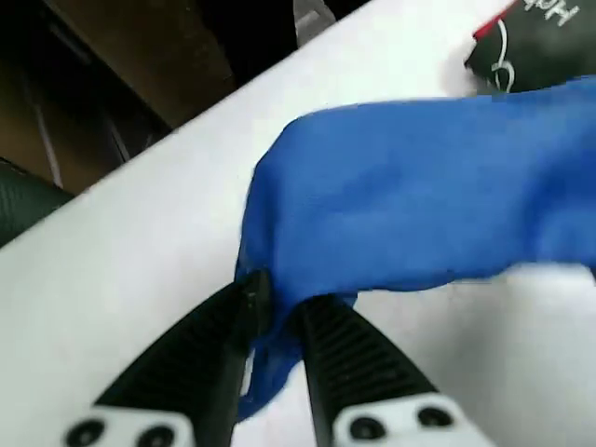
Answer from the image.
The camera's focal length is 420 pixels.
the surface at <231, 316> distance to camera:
11.0 cm.
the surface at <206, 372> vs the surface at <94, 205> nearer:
The surface at <206, 372>.
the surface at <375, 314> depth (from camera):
36.3 cm.
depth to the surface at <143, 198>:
49.6 cm.
